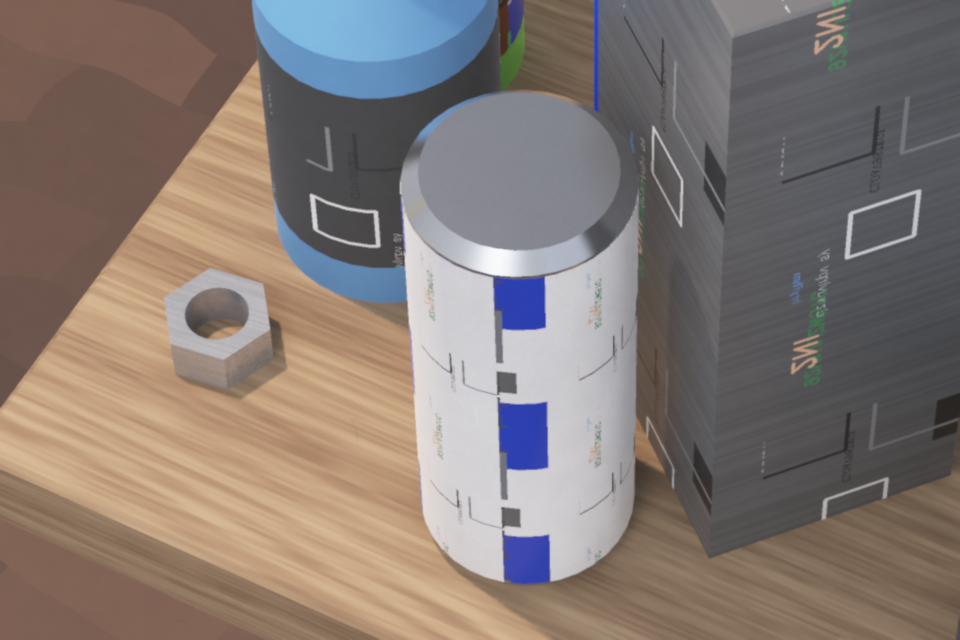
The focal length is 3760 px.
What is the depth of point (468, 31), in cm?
91.0
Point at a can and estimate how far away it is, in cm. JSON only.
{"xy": [523, 332], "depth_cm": 83.8}
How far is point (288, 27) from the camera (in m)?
0.906
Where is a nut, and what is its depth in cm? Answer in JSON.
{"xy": [216, 304], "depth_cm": 97.3}
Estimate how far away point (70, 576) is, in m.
1.783
